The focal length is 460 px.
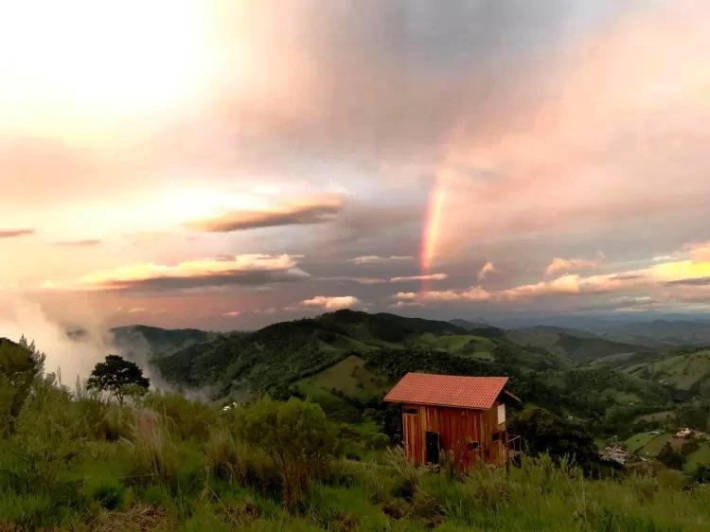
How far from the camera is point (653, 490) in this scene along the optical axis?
754 centimetres

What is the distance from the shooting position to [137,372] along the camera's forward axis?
7612 cm

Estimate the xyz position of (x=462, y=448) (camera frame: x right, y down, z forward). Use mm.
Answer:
(2436, 4131, 10336)

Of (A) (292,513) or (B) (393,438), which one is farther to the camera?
(B) (393,438)

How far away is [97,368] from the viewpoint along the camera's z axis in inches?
3019

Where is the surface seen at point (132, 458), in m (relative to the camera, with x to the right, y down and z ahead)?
(-3.19, 2.75, 6.52)

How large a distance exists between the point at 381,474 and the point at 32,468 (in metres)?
5.85

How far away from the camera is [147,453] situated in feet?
20.7

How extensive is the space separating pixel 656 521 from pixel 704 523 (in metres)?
0.61

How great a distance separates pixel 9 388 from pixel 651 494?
10.2m

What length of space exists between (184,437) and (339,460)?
3386mm

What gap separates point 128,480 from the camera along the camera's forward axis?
6105mm

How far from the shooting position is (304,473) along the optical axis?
6512 mm

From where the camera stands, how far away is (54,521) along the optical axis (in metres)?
4.57

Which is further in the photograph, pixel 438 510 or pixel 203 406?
pixel 203 406

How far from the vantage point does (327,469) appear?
7707 mm

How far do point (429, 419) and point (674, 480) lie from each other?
1133 inches

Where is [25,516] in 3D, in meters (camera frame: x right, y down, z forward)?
(-3.21, 2.43, 4.43)

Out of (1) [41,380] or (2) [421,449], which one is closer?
(1) [41,380]

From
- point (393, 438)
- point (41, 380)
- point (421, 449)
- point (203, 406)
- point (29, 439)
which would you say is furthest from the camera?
point (393, 438)

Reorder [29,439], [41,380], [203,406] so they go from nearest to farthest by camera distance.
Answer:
[29,439]
[41,380]
[203,406]

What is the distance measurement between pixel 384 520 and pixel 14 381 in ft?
20.2

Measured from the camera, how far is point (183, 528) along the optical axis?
4.44 metres
